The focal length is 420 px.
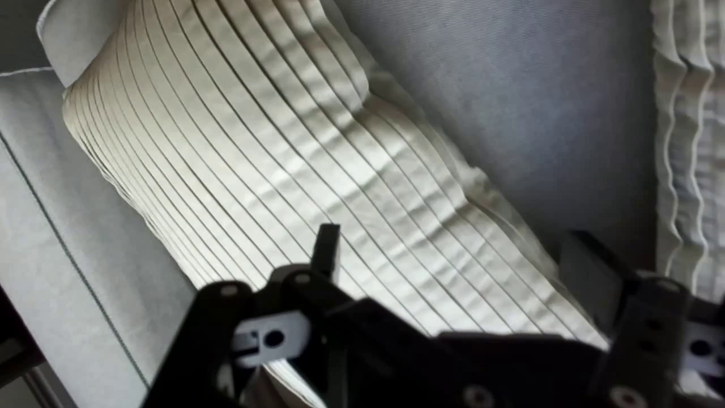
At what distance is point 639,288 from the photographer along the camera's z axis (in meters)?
0.12

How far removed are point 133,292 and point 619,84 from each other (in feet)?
1.80

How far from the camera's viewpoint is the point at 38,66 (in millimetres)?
504

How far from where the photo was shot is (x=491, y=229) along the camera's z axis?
252 millimetres

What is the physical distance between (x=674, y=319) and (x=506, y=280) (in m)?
0.16

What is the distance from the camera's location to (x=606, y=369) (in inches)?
2.95

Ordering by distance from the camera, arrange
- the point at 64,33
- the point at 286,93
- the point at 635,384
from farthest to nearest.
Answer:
the point at 64,33, the point at 286,93, the point at 635,384

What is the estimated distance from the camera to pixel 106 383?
545 mm

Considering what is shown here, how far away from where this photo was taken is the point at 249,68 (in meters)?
0.24

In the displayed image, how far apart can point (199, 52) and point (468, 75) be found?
18.6cm

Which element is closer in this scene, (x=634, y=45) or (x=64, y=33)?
(x=634, y=45)

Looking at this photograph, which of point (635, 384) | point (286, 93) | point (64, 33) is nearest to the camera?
point (635, 384)

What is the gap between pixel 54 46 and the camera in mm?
499

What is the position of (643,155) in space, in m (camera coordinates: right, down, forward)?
(0.189, -0.034, 0.282)

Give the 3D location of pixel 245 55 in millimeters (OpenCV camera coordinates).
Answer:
(-70, -87, 242)

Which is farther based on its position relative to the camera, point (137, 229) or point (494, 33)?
point (137, 229)

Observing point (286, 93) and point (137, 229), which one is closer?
point (286, 93)

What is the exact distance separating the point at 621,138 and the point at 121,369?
0.59 m

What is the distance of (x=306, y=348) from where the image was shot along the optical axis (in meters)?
0.12

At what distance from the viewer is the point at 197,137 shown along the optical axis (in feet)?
0.87

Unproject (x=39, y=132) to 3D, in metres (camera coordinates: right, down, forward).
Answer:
(-0.381, -0.084, 0.486)

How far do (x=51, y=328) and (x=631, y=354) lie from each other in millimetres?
680

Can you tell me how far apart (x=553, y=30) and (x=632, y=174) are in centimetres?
11.3
